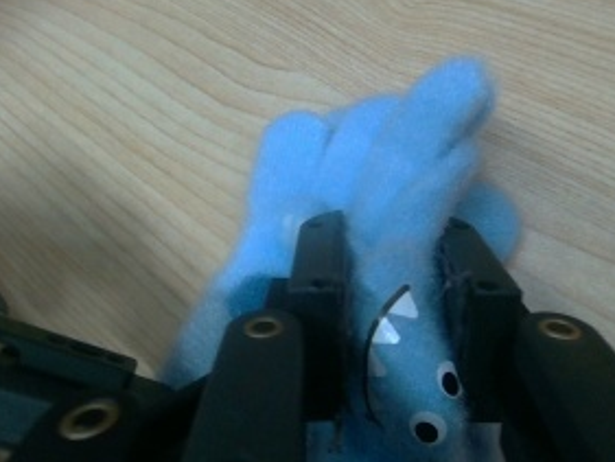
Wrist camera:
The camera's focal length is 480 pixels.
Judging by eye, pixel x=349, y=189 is 9.4 cm from the camera.
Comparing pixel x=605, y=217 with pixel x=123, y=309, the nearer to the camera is pixel x=605, y=217.
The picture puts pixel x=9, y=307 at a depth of 14.1 cm.
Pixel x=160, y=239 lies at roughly 13.8 cm from the camera.
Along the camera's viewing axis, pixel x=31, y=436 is 5.4 cm out.
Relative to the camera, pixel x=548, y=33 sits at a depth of 13.4 cm.
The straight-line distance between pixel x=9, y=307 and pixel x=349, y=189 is 10.9 cm.
